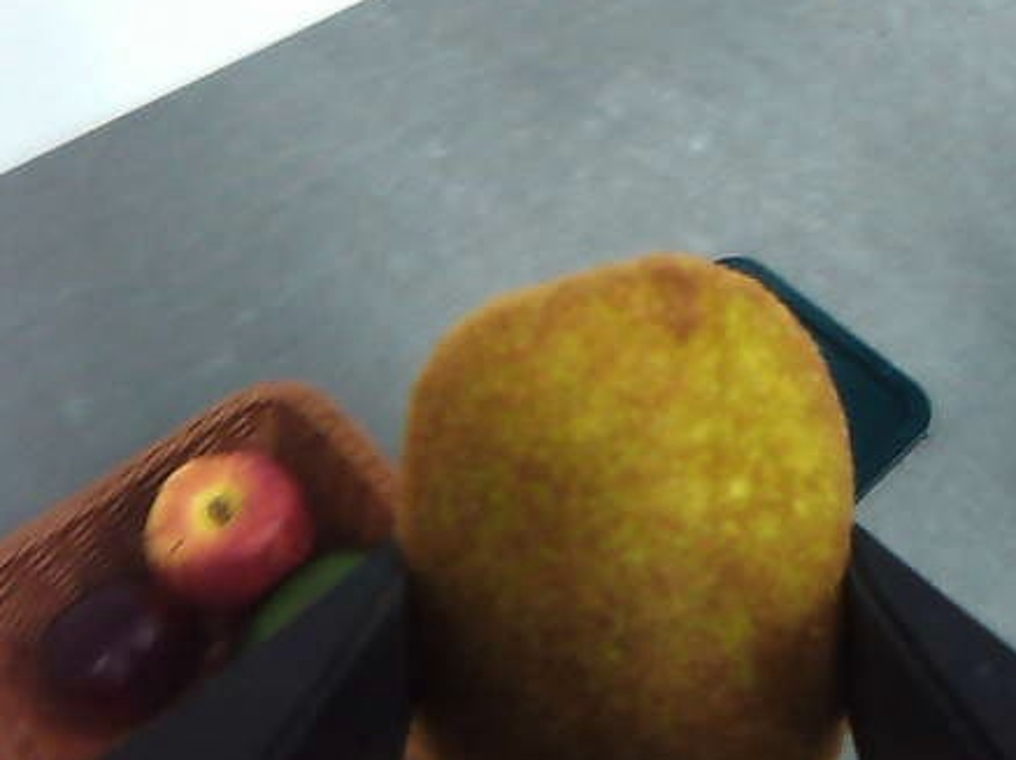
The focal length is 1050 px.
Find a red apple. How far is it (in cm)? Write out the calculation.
Pixel: (229, 528)
Endpoints: (171, 474), (276, 579)
Span in pixels = √((276 − 171)² + (579 − 474)²) = 148 px
Real span ≈ 6.7 cm
Distance = focal length × real span / span in pixels = 1050 × 6.7 / 148 = 47.5 cm
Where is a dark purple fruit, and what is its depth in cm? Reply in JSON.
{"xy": [126, 649], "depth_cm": 44.4}
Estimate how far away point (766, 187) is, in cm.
70.3
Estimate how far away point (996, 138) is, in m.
0.734
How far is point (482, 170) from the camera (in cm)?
70.8
